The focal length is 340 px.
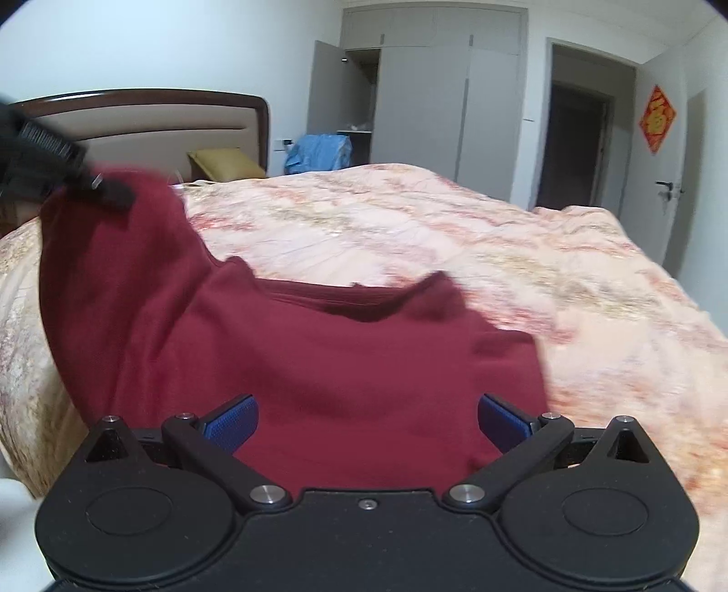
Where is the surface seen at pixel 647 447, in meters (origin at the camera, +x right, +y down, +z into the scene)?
(0.074, 0.036, 0.062)

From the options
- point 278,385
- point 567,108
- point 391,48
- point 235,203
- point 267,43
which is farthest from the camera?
point 567,108

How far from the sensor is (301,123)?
257.9 centimetres

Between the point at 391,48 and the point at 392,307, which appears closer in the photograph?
the point at 392,307

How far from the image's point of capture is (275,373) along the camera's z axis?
0.213m

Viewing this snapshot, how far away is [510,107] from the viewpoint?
223.5cm

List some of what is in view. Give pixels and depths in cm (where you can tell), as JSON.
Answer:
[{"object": "red wall hanging", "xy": [656, 119]}, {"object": "maroon garment", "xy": [318, 363], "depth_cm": 22.8}, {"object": "floral quilt", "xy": [523, 254], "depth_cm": 58.8}, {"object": "grey wardrobe", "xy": [427, 90], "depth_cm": 245.1}, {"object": "yellow pillow", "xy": [226, 165], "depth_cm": 161.1}, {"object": "headboard", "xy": [146, 119], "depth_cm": 124.7}]

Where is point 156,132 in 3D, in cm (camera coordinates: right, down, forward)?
(-111.2, -94.0, 132.3)

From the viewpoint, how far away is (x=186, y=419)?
86 mm

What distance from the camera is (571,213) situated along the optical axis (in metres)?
1.248

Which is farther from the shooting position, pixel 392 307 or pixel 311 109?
pixel 311 109

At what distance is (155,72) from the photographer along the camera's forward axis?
1.306 metres

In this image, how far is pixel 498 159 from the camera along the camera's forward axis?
245.2 centimetres

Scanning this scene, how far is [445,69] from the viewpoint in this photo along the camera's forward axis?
7.575ft

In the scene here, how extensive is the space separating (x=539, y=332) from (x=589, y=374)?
0.255ft

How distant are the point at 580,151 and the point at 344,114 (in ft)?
9.352

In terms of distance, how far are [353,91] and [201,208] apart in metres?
3.032

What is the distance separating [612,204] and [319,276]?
13.228ft
